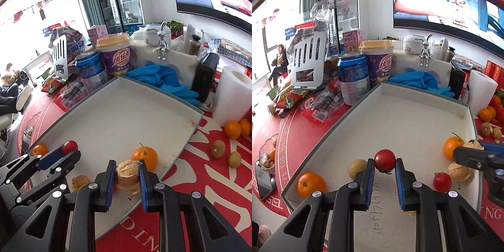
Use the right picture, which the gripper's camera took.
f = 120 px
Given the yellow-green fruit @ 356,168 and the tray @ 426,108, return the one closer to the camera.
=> the yellow-green fruit
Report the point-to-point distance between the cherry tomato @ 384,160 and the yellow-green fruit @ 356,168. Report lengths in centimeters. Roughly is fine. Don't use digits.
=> four centimetres
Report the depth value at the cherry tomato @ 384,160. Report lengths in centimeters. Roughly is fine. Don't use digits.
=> eleven centimetres
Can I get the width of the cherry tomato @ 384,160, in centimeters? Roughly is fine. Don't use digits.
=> two centimetres
